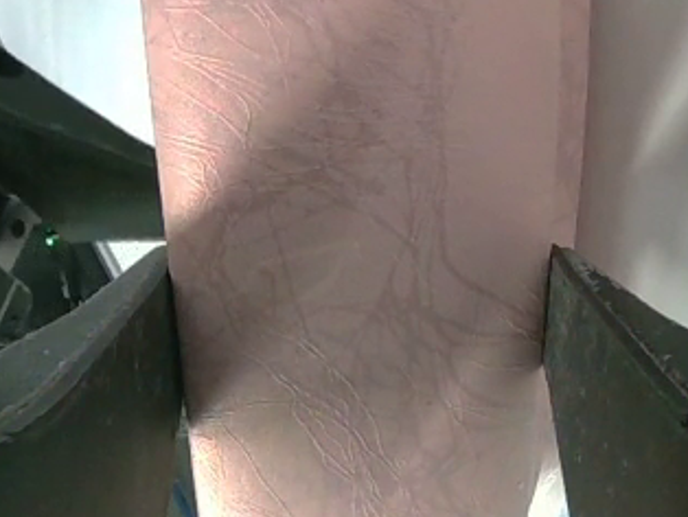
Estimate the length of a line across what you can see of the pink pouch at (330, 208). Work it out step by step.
True span ≈ 6.7 cm
Edge pixels: (168, 221), (576, 189)
Span in pixels = sqrt((576 - 168)^2 + (221 - 189)^2) = 409 px
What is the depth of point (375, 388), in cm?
13.7
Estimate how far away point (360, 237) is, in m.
0.126
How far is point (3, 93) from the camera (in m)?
0.220
